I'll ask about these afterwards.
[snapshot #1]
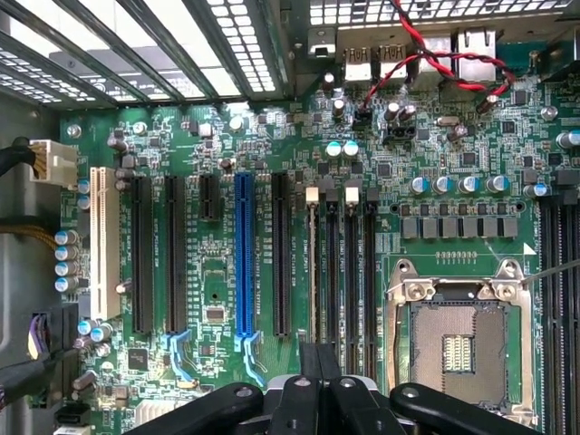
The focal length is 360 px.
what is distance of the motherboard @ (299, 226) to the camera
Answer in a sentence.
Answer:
It's about 20.3 centimetres away.
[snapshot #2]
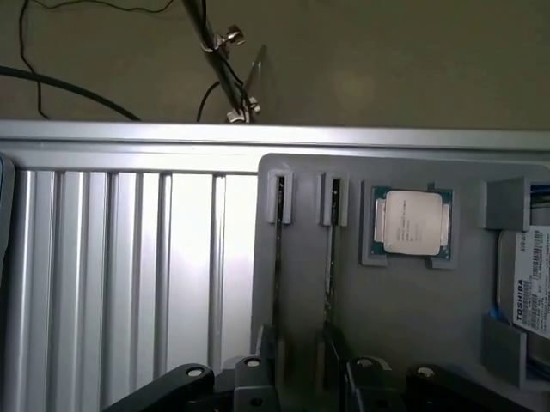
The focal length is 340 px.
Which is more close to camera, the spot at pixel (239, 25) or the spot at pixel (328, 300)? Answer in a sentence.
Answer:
The spot at pixel (328, 300) is the nearer one.
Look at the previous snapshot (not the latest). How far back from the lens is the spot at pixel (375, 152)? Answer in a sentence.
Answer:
That's 20.0 centimetres.
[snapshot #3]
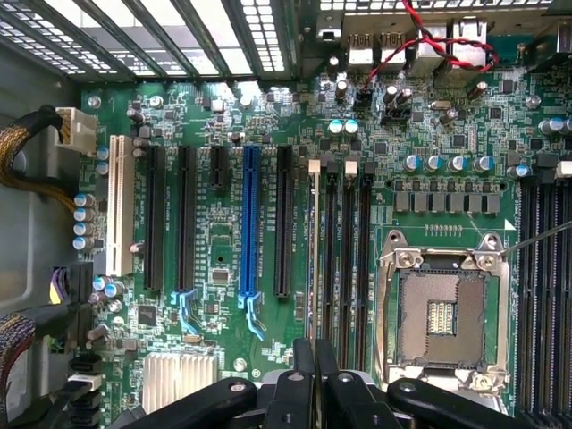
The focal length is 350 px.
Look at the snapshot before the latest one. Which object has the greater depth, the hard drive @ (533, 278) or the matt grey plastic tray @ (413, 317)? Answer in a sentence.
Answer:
The farther one is the matt grey plastic tray.
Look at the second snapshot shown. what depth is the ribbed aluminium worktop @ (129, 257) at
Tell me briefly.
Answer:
About 24.9 centimetres.
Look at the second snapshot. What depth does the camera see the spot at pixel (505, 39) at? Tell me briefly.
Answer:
Looks like 113.4 centimetres.
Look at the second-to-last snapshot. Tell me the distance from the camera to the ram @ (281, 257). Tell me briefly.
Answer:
Roughly 23.9 centimetres.
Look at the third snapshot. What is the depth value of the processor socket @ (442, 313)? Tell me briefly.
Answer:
Close to 20.9 centimetres.
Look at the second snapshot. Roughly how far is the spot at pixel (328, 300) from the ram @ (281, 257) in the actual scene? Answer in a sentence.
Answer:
The distance is about 4.4 centimetres.
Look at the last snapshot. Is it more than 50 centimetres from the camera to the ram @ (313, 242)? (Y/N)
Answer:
N.
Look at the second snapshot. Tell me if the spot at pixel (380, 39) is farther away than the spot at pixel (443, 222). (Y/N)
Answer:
Y.
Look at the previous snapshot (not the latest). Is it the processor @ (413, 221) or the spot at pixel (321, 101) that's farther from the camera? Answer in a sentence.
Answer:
The spot at pixel (321, 101) is the farther one.
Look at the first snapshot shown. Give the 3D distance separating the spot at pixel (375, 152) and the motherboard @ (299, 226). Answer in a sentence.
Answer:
It comes to 5.9 centimetres.
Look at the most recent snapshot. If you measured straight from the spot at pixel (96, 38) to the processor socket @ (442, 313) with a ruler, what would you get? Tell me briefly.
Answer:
Close to 24.3 centimetres.
